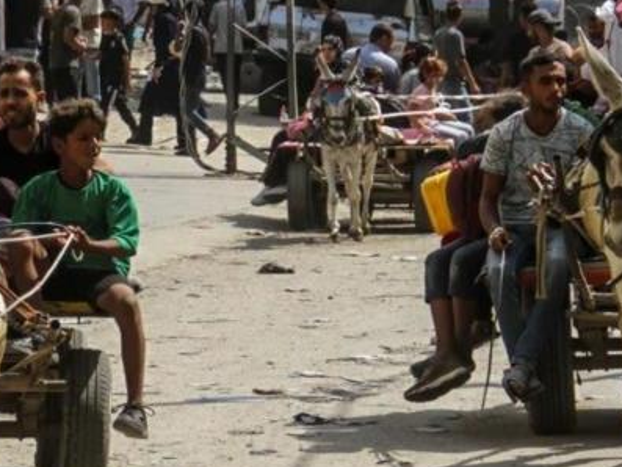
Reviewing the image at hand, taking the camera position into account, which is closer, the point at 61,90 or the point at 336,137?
the point at 336,137

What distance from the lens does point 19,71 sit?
11.0 m

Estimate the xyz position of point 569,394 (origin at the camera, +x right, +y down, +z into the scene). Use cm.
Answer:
(121, 75, 1221)

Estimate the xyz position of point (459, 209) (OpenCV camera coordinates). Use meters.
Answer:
(0.73, -0.12, 12.71)

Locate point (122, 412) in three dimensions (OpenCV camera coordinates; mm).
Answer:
(-790, 754, 10929)

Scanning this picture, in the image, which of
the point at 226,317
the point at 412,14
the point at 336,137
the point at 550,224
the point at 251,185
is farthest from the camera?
the point at 412,14

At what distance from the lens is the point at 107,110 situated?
106 feet

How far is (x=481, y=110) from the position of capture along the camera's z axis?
47.1ft

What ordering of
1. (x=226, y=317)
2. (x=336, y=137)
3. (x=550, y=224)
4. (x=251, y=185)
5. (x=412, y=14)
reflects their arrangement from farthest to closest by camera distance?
1. (x=412, y=14)
2. (x=251, y=185)
3. (x=336, y=137)
4. (x=226, y=317)
5. (x=550, y=224)

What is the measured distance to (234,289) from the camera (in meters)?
18.9

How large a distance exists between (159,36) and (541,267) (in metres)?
21.3

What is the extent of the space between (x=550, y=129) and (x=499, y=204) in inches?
17.0

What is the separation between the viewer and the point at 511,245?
481 inches

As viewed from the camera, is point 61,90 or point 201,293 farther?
point 61,90

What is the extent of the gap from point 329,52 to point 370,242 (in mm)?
3156

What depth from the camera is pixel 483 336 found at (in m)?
12.6

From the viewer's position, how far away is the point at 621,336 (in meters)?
12.4

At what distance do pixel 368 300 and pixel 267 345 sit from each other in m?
2.42

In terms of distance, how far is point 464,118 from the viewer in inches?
1020

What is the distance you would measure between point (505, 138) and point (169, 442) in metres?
2.15

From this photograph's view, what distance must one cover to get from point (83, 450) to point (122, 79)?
870 inches

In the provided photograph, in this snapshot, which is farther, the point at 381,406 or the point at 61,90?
the point at 61,90

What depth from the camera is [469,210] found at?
12.7 metres
